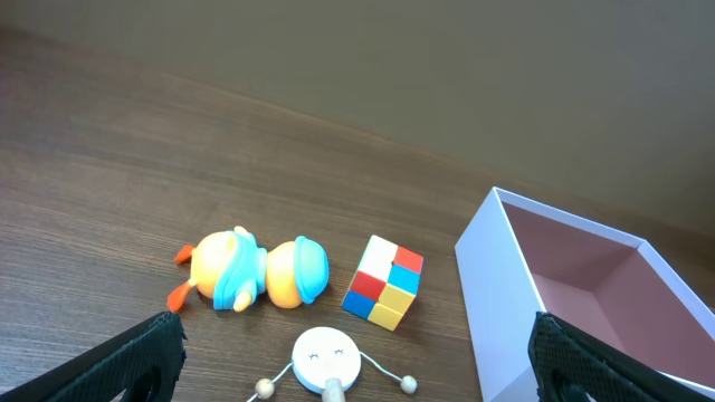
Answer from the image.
When pixel <406, 160> and pixel <69, 276> are compared by distance to the camera, the closer is pixel <69, 276>.
Between pixel <199, 292> and pixel <556, 84>, the one closer to the camera is pixel <199, 292>.
From the lens, pixel <36, 228> is about 11.0 inches away.
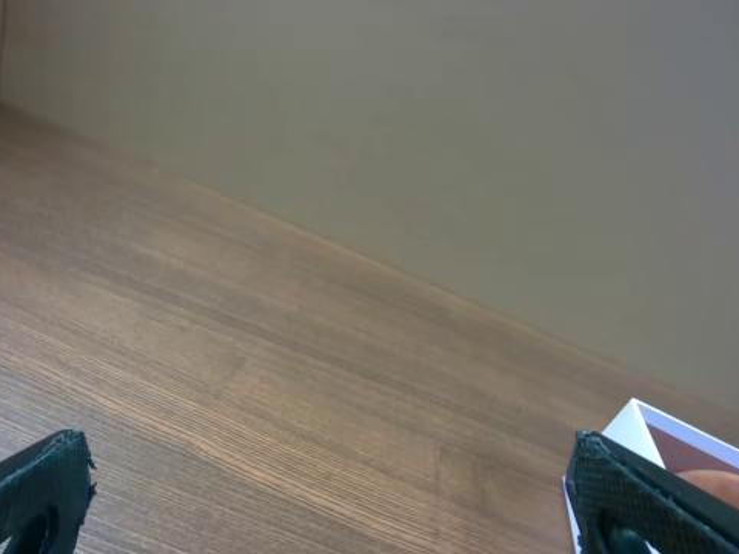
When pixel <481, 285> and pixel <8, 330> are compared by distance to the camera, the closer is pixel <8, 330>.
Between pixel <501, 266> and pixel <404, 331>, the one closer to the camera is pixel <404, 331>.
From the lens, pixel <40, 159> is about 20.8 inches away.
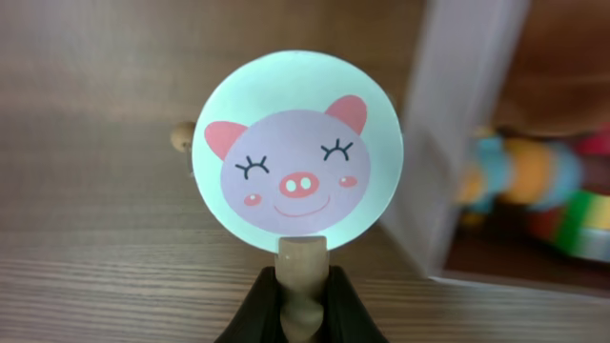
When pixel <515, 175> and pixel <121, 307> are compared by distance to the camera, the closer is pixel <515, 175>.
Between pixel <328, 131> and pixel <501, 252>, the one closer to the camera is pixel <328, 131>.
From the lens, pixel <298, 134> is about 2.8 inches away.
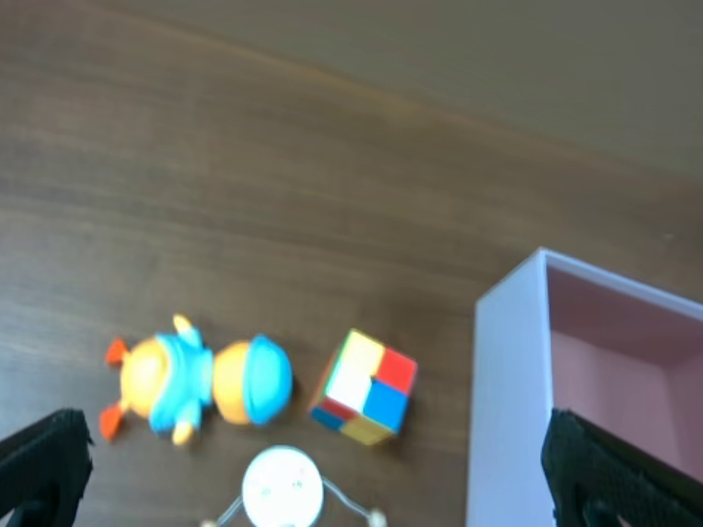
When pixel <677, 366> and pixel <475, 507> are compared by distance to the camera, the closer is pixel <475, 507>.
Between pixel <261, 196> and pixel <637, 273>, the one closer to the camera is pixel <261, 196>.
From the lens, pixel <551, 477> is about 3.8 inches away.
